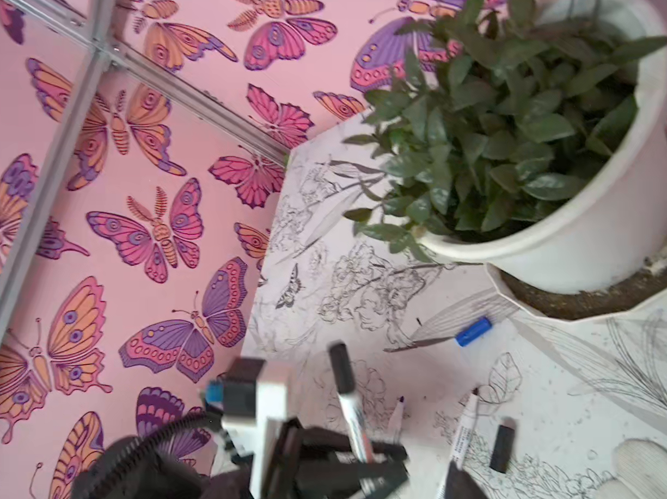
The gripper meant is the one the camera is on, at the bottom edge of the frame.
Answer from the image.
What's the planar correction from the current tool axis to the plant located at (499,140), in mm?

85 millimetres right / 65 millimetres up

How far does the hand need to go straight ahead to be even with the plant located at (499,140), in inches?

5.4 inches

